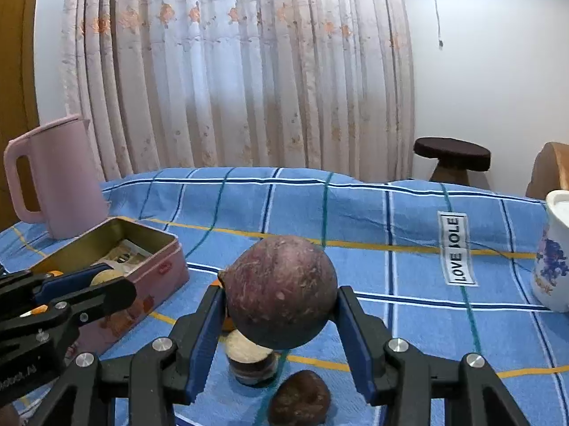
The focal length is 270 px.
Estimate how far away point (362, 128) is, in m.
1.83
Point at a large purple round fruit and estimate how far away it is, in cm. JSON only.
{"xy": [280, 287], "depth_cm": 9.8}
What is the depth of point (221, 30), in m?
1.02
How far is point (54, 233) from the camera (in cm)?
38.4
